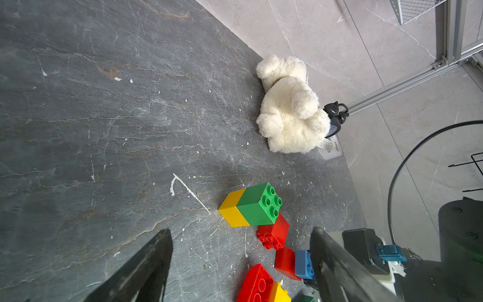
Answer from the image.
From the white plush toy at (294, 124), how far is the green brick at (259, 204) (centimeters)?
They're about 21.3 cm apart.

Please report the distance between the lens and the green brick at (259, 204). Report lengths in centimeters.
Roughly 18.7 cm.

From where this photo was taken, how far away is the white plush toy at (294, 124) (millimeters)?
Its depth is about 351 mm.

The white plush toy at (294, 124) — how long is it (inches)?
Estimated 8.9 in.

